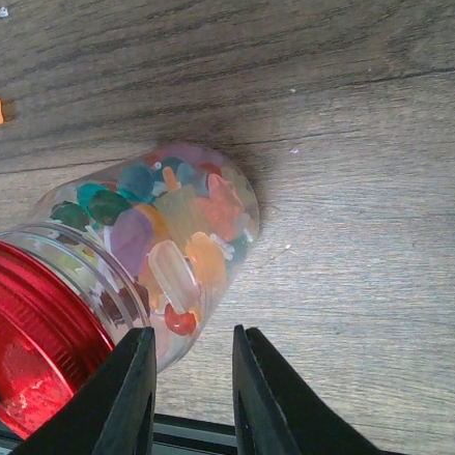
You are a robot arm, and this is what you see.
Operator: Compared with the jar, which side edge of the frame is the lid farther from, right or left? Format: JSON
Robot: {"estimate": "right"}
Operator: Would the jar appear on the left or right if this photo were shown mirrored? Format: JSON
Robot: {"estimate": "right"}
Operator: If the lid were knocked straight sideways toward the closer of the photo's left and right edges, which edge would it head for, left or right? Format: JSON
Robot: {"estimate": "left"}
